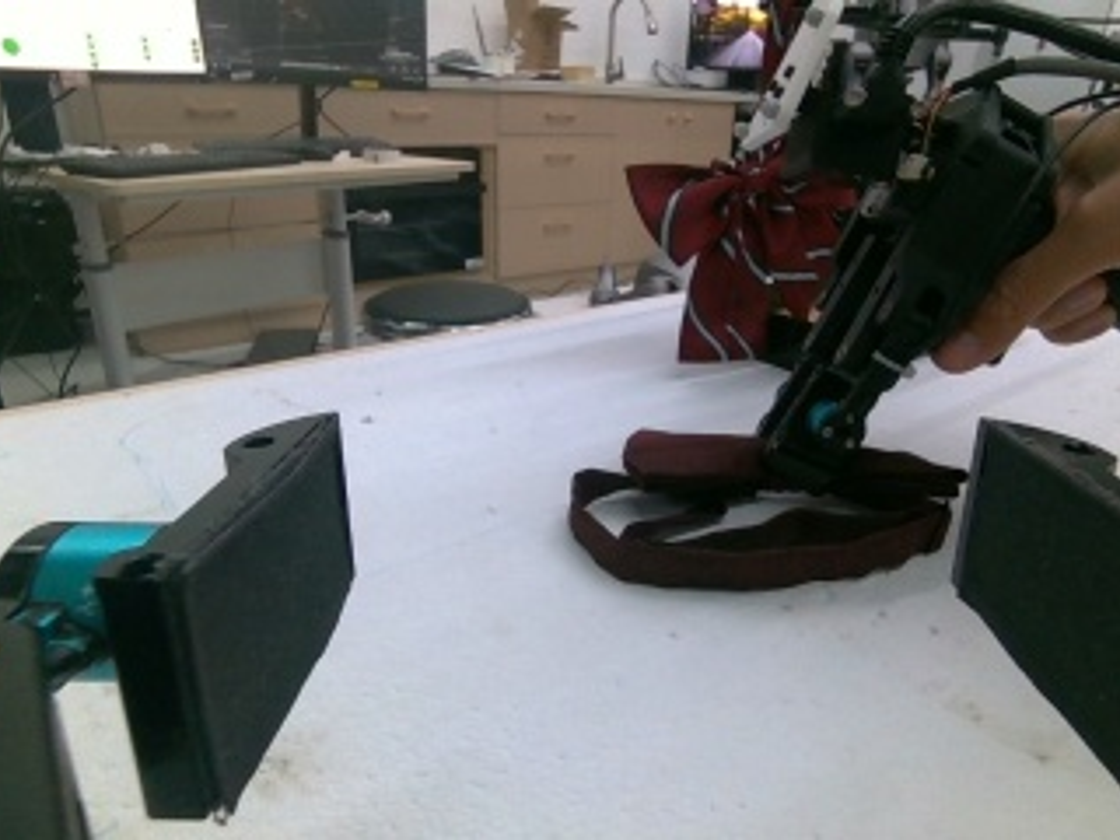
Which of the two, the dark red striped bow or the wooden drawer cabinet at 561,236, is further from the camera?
wooden drawer cabinet
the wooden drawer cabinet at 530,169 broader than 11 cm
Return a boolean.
True
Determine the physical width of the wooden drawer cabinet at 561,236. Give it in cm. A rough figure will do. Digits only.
25
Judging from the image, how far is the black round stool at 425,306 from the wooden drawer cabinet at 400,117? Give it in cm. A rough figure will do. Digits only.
140
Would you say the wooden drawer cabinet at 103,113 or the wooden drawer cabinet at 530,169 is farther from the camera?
wooden drawer cabinet at 530,169
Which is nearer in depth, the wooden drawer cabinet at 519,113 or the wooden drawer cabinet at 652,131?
wooden drawer cabinet at 519,113
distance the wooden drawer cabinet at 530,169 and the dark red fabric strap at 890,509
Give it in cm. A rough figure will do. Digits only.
283
